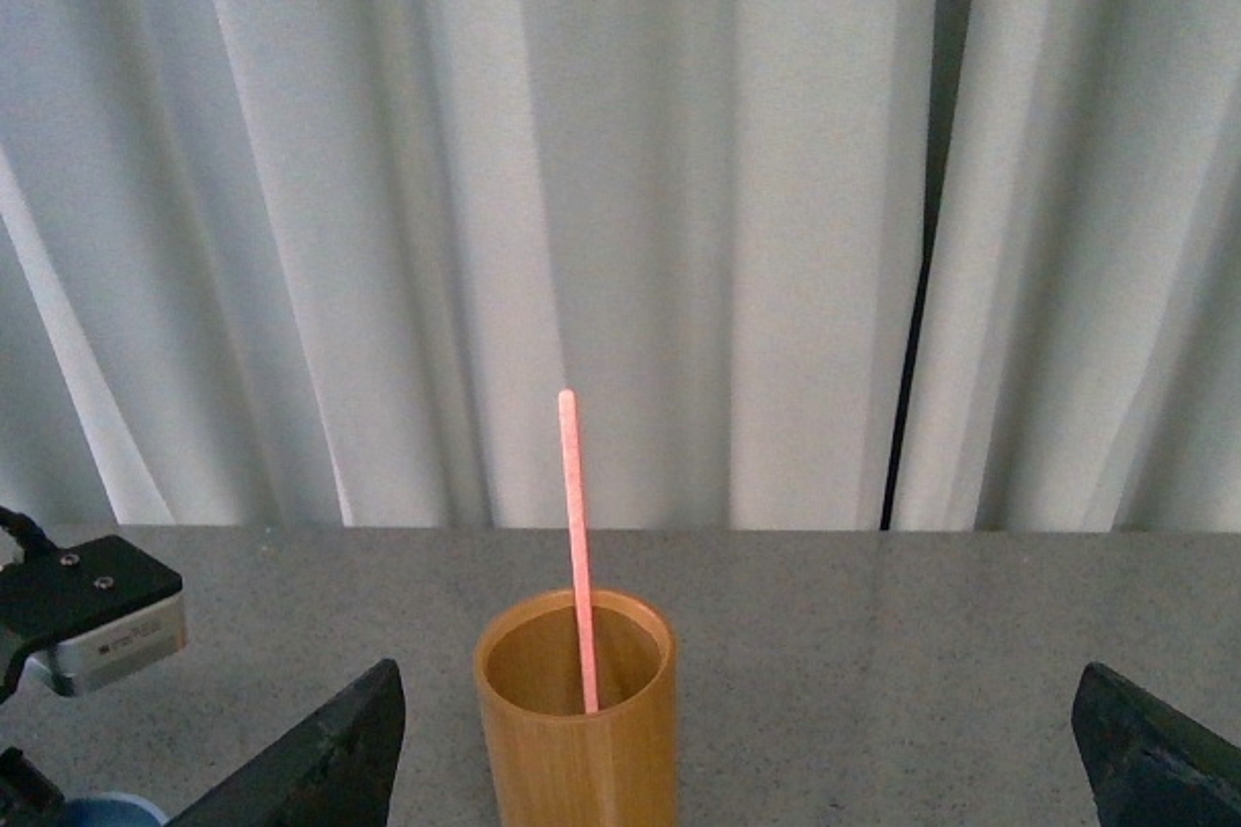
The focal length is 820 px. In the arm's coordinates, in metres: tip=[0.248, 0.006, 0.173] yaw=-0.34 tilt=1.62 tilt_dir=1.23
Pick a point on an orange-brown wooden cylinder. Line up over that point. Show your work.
Orange-brown wooden cylinder: pixel (578, 789)
Spot straight below the gripper: below the image
Error right in the image ≈ -0.044 m
Error up in the image ≈ 0.149 m
Image right, in the arm's axes = (cos(yaw), sin(yaw)) = (cos(-0.34), sin(-0.34)) = (0.943, -0.333)
Image up, in the arm's axes = (-sin(yaw), cos(yaw)) = (0.333, 0.943)
Move = error right × image right + error up × image up = -0.044 × (0.943, -0.333) + 0.149 × (0.333, 0.943) = (0.008, 0.155) m
New position = tip + move = (0.248, 0.006) + (0.008, 0.155) = (0.256, 0.161) m
Distance to move = √(0.008² + 0.155²) = 0.155 m
Lined up before moving (within 0.02 m)? 0.155 ≥ 0.02, so no
